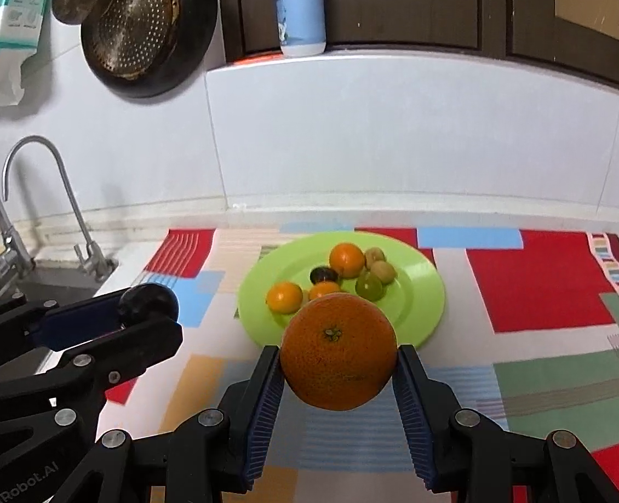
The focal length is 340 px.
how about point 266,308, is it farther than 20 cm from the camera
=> Yes
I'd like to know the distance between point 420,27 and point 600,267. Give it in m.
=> 0.428
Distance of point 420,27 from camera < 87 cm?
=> Yes
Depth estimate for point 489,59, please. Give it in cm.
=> 36.3
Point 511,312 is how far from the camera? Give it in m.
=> 0.321
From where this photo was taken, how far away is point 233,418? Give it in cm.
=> 7.9
